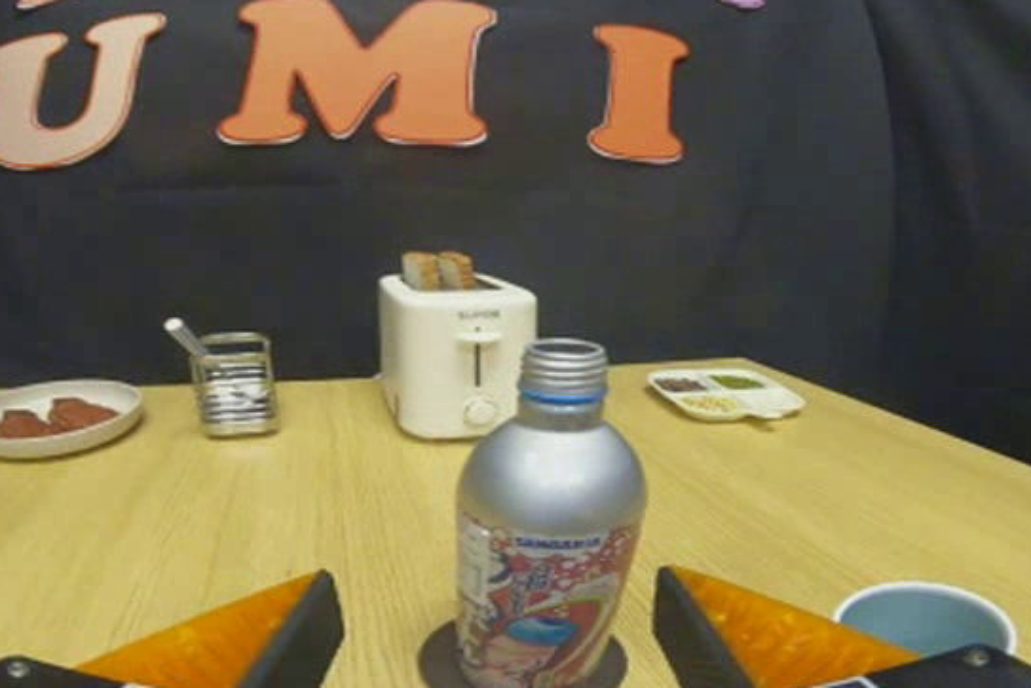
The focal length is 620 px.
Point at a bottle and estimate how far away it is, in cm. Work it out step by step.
Pixel: (551, 491)
Edges: (458, 517), (640, 520)
Apparent span = sqrt((640 - 458)^2 + (520 - 517)^2) = 182 px
Physical span: about 6.0 cm
Depth = focal length * physical span / apparent span = 620 * 6.0 / 182 = 20.4 cm
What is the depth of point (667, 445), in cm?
50.7
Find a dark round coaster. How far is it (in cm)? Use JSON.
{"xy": [441, 668], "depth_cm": 24.8}
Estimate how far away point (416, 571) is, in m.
0.332
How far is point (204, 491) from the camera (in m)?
0.420
